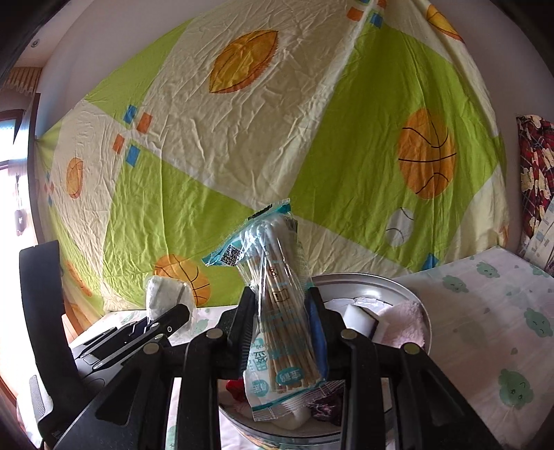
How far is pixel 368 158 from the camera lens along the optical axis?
0.32m

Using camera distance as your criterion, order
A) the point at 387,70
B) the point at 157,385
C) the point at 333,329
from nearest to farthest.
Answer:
the point at 157,385 < the point at 333,329 < the point at 387,70

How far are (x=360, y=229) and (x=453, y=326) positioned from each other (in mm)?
232

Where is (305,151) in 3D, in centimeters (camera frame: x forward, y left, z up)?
(31.5, -4.1, 13.7)

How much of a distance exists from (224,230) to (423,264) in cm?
39.4

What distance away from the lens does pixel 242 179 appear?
13.40 inches

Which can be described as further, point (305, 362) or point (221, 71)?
point (221, 71)

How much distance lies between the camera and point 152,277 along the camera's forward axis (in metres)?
0.17

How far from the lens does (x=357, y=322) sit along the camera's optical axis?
0.18 m

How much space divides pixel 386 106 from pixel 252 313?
0.38m

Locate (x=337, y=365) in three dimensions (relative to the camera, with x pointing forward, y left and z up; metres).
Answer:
(0.064, -0.021, -0.046)

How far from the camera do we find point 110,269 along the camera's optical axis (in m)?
0.45

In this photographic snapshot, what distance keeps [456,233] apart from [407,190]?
151mm

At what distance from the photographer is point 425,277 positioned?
0.33 m

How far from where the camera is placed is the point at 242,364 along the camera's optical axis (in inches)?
2.72

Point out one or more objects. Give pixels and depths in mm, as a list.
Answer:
- round metal tin (411, 297): 216 mm

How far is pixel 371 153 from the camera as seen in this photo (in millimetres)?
319

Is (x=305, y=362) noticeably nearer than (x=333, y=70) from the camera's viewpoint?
Yes
